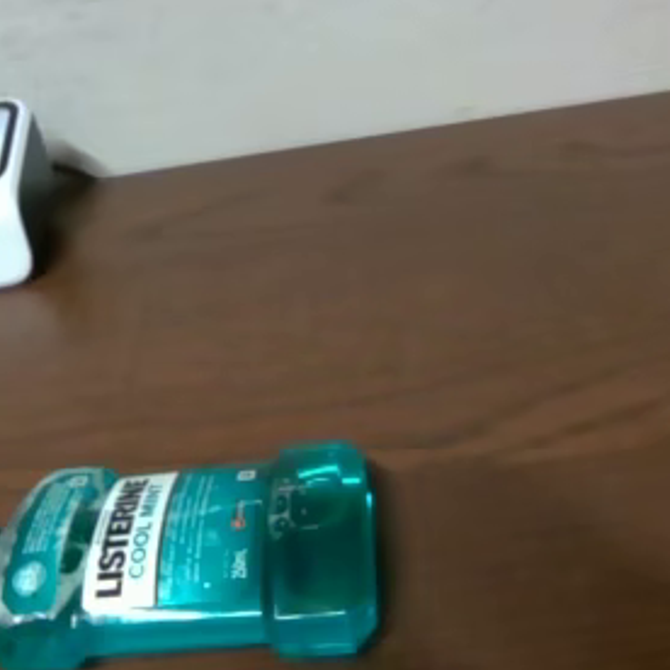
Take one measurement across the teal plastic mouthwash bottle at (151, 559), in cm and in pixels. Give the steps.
True size ≈ 5.9 cm
Opposite edges: (147, 475), (157, 652)
Size in the image = √((157 - 147)² + (652 - 475)²) = 177 px
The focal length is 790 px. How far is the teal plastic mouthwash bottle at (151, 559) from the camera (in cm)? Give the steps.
Depth = focal length × true size / size in the image = 790 × 5.9 / 177 = 26.3 cm
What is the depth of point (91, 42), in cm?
56.3
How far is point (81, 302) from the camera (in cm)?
47.0
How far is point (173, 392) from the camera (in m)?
0.385
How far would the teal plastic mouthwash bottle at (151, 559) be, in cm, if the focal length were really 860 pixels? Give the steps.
Depth = focal length × true size / size in the image = 860 × 5.9 / 177 = 28.7 cm
